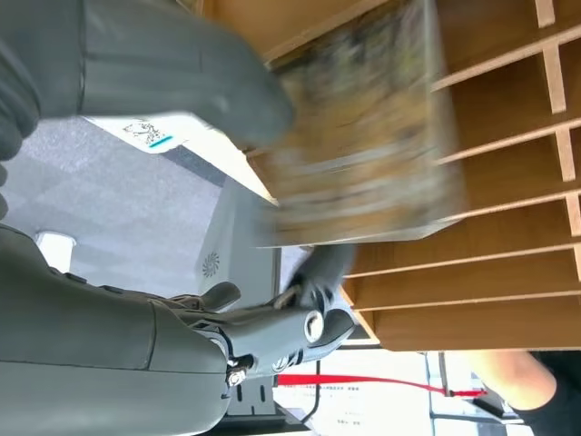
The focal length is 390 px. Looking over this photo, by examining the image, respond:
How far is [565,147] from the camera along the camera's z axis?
4.65 inches

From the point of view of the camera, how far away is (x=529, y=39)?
0.10m

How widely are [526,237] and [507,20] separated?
7.9cm

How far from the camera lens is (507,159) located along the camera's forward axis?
0.14 meters

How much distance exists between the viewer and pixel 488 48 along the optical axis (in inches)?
4.17

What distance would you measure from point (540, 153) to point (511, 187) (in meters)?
0.01

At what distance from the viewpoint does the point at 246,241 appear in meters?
1.50

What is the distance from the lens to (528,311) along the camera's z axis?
180 millimetres

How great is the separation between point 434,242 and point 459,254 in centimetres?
1.2

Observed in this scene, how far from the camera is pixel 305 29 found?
0.382 ft

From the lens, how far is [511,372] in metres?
0.62

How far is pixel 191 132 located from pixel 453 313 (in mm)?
172

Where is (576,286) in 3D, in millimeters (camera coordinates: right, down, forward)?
(107, 26, 152)

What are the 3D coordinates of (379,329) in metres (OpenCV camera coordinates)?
(0.048, 0.061, 0.215)

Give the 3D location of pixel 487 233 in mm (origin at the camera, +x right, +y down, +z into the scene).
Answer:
(77, 6, 157)

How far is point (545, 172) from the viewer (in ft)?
0.43
